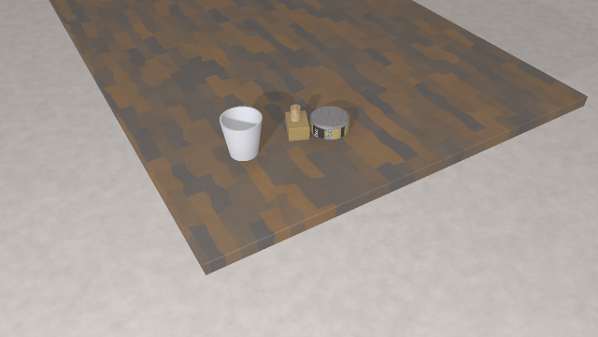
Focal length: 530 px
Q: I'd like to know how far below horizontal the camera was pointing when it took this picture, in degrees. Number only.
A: 41
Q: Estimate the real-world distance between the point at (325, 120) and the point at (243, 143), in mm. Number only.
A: 193
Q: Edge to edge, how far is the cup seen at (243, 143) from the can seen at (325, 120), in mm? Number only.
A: 118
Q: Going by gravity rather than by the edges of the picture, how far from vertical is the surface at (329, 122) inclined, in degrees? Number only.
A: 89
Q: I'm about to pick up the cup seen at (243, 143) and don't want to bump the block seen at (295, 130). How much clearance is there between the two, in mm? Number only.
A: 65
